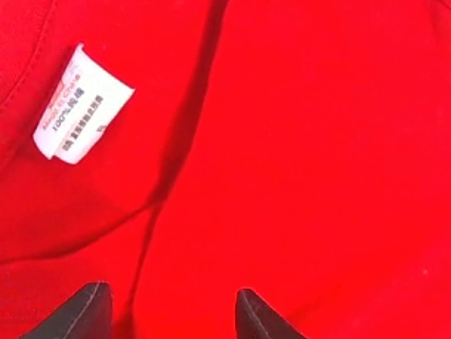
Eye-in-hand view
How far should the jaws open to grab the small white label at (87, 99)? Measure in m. Approx. 0.016 meters.
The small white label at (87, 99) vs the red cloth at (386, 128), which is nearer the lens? The small white label.
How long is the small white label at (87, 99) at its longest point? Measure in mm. Approx. 26 millimeters.
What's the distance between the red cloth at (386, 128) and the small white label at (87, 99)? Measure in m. Approx. 0.102 meters.
